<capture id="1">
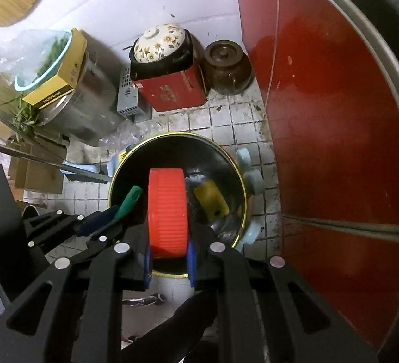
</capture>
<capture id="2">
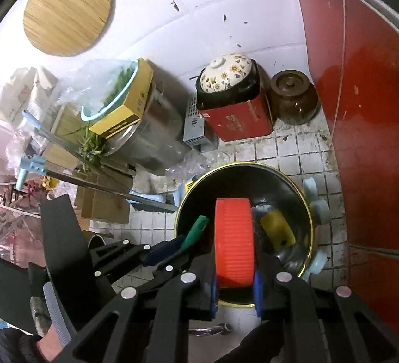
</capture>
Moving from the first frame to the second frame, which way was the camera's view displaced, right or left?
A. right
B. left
B.
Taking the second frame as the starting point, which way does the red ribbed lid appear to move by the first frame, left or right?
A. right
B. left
B.
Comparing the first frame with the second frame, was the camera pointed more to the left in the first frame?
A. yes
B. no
B.
